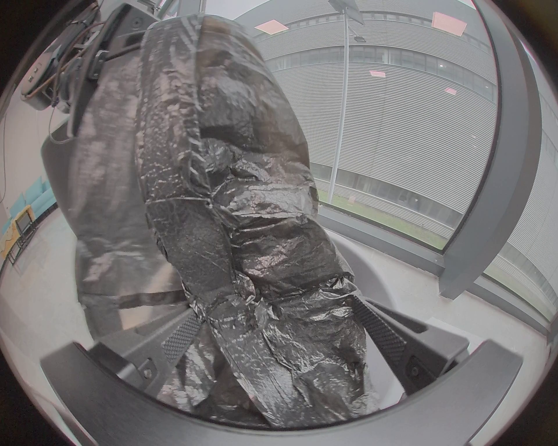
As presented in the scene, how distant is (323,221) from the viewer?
22.11 inches
